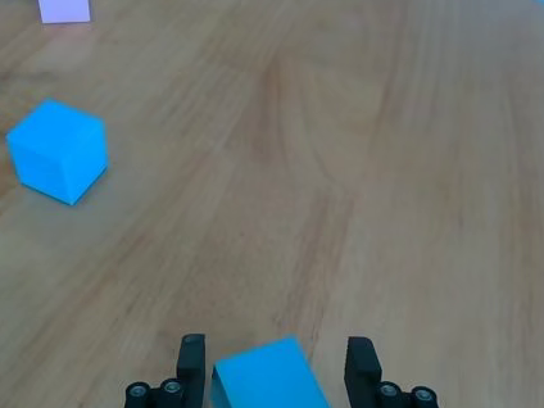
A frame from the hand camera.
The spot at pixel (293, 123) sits 29.7 cm from the camera.
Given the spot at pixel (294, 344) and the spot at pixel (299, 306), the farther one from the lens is the spot at pixel (299, 306).
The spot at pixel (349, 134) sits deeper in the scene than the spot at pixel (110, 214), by 6.6 cm.
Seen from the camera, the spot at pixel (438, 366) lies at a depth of 21.2 cm.
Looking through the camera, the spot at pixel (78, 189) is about 23.1 cm away.
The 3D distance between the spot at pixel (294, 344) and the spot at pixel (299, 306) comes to 4.5 cm.
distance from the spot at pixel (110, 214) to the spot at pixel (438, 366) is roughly 15.8 cm
